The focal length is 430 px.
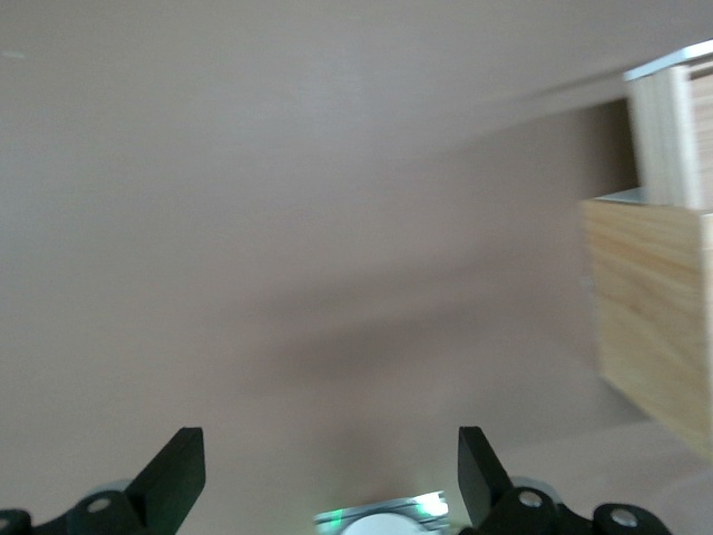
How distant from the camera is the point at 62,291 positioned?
1.878 feet

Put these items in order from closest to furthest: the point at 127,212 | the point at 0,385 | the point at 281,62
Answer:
1. the point at 281,62
2. the point at 127,212
3. the point at 0,385

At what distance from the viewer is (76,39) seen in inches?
19.59

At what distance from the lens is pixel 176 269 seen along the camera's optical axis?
22.40 inches

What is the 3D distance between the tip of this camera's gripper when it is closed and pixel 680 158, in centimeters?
42.9

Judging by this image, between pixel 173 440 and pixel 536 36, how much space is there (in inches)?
22.33

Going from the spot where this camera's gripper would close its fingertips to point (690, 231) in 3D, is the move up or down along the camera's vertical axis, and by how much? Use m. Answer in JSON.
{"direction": "up", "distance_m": 0.100}

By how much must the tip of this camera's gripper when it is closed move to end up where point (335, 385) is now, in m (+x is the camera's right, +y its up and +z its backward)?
(-0.024, -0.099, -0.453)

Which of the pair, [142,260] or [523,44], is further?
[142,260]

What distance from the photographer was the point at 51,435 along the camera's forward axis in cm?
62.7

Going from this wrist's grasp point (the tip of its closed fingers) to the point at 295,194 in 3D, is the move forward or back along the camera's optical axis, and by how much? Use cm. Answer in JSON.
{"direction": "forward", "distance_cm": 38.4}

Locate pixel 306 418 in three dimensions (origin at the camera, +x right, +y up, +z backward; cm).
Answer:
(-7.8, -21.3, -63.0)

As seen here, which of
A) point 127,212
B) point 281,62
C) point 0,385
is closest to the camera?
point 281,62

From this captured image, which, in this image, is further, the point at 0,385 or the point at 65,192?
the point at 0,385

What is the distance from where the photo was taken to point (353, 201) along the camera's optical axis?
0.552 m

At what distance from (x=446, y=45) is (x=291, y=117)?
203 mm

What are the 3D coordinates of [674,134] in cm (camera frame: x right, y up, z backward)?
(29.8, 13.1, -40.6)

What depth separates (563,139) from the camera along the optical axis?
539 millimetres

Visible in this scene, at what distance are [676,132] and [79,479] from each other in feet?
2.896

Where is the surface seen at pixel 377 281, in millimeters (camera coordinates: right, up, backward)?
(23, -12, -580)

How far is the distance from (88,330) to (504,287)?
0.571 meters

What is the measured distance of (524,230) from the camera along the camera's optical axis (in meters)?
0.567

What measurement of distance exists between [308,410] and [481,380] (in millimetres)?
255

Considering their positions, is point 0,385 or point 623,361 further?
point 0,385

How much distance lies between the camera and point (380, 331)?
23.56 inches

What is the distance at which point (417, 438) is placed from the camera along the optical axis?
64.3 centimetres

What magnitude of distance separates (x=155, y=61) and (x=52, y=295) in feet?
1.099
